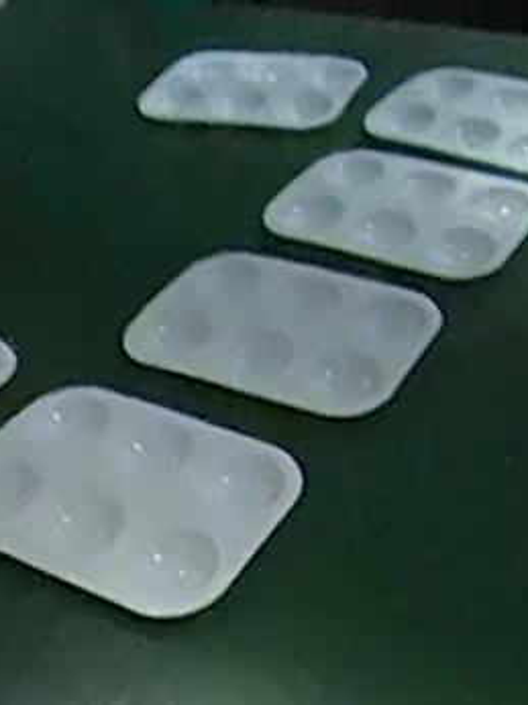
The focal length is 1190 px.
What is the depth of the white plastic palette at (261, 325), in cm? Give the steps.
Edge pixels: (150, 299), (415, 364)
Physical size ≈ 11.9 cm
Size in pixels = √((415 - 150)² + (364 - 299)²) = 273 px
Distance = focal length × physical size / size in pixels = 1190 × 11.9 / 273 = 51.9 cm
